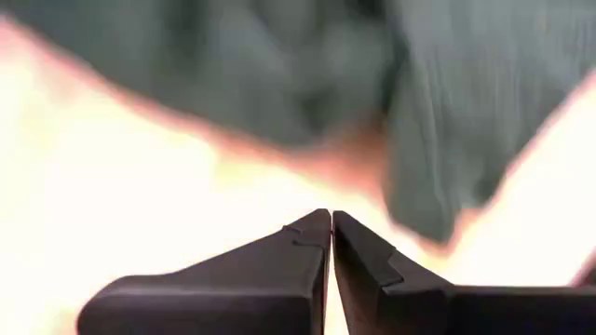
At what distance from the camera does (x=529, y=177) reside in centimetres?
19.5

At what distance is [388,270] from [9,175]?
190mm

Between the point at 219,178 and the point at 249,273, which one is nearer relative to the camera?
the point at 249,273

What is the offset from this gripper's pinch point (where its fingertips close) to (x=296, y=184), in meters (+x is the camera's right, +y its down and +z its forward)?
(-0.012, -0.011, 0.065)

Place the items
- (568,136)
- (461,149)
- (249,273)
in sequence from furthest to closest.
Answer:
(568,136) → (461,149) → (249,273)

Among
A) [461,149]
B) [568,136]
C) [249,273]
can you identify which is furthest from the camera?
[568,136]

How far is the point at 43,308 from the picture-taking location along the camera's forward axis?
0.171 metres

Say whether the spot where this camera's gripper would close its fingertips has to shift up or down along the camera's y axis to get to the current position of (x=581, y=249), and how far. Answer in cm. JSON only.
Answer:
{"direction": "down", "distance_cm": 3.9}

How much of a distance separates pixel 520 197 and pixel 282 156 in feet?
0.526

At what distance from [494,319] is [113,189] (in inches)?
6.95

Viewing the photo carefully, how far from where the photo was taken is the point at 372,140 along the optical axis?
17.4cm

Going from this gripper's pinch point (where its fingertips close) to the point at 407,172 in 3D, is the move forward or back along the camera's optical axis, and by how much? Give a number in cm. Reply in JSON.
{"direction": "forward", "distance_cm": 2.9}

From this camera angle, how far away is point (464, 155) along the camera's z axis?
5.37 inches

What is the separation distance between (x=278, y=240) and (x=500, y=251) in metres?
0.196

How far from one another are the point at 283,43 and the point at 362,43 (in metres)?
0.034

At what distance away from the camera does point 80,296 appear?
0.172m

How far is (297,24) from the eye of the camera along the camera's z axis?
13.0 centimetres

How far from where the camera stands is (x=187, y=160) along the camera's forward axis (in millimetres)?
163

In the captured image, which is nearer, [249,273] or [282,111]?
[249,273]

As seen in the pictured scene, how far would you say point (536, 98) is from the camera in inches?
5.25

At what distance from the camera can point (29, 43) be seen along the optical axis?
0.140 meters

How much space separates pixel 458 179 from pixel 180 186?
142 mm

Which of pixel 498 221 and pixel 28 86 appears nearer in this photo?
pixel 28 86

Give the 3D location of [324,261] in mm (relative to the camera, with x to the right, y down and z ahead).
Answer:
(6, 21, 70)

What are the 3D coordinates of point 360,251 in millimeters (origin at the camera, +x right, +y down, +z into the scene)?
(14, 19, 72)

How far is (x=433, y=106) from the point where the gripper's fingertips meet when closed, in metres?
0.068

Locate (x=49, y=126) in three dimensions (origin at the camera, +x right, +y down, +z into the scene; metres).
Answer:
(-0.126, -0.022, 0.150)
